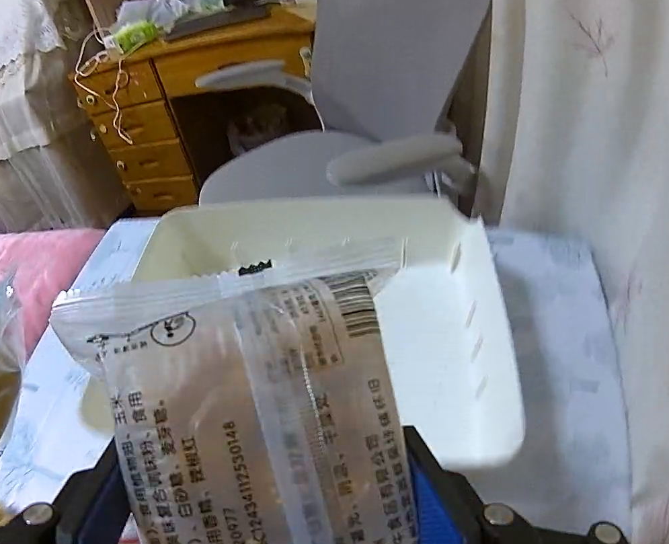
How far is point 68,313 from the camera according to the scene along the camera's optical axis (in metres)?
0.098

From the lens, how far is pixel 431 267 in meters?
0.431

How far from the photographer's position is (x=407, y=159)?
54.9cm

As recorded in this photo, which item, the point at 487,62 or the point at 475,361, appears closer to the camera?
the point at 475,361

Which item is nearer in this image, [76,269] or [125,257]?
[125,257]

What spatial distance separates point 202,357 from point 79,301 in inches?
1.63

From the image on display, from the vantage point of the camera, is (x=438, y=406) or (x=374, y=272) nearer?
(x=374, y=272)

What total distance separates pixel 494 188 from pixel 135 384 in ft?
2.189

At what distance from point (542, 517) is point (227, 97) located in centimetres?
164.1

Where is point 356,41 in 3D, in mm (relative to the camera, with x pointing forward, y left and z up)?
(790, -64, 497)

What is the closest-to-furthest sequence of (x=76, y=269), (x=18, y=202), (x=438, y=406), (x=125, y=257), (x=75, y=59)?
(x=438, y=406) → (x=125, y=257) → (x=76, y=269) → (x=75, y=59) → (x=18, y=202)

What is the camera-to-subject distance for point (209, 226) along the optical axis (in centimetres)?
41.6

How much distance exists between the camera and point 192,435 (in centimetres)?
8.8

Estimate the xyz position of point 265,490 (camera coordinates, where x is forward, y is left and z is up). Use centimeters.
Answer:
(8.6, 1.5, -5.1)

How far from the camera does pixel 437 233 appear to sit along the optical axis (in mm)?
404

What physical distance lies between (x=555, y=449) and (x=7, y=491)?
1.747 feet

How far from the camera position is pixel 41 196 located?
4.423 feet

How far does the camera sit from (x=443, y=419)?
0.322m

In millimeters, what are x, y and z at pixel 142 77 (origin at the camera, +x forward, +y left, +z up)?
(1072, 557, 621)

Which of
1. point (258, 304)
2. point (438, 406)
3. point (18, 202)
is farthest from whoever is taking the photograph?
point (18, 202)

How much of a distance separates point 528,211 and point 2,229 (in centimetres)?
203.7

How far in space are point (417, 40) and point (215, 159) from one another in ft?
3.337

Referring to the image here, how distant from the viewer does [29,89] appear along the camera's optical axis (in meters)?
1.022
